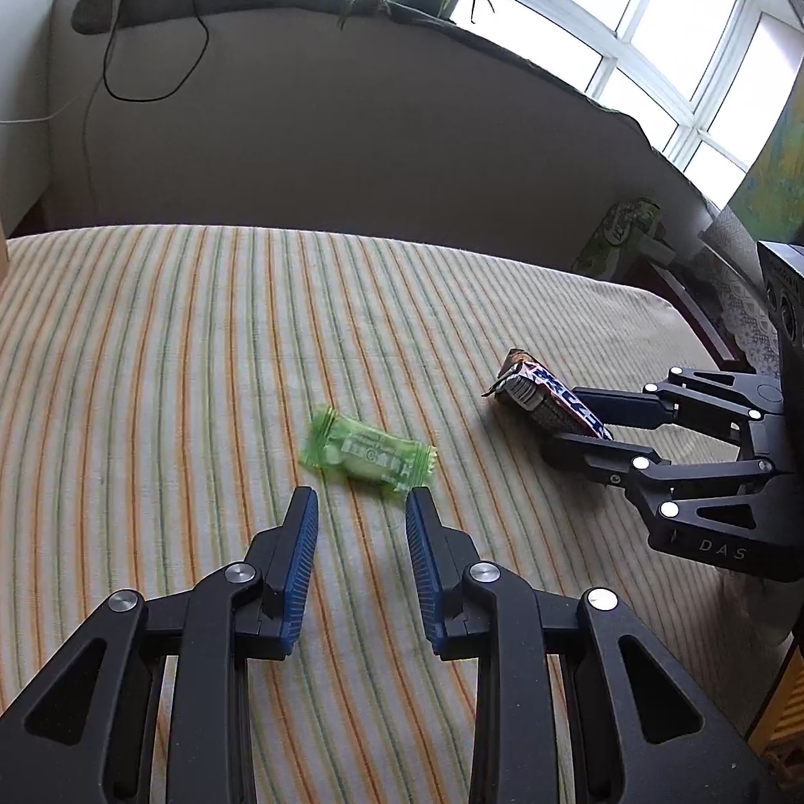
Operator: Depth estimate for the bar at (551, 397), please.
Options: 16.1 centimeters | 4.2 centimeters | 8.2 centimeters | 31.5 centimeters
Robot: 16.1 centimeters
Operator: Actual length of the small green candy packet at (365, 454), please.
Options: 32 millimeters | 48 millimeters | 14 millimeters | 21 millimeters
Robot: 48 millimeters
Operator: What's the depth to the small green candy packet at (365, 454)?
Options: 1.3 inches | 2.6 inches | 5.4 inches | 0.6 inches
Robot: 5.4 inches
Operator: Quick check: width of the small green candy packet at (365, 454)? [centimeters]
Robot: 2.0 centimeters
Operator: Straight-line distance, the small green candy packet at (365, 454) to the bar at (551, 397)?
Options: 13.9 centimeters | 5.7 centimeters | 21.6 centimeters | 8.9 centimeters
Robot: 8.9 centimeters
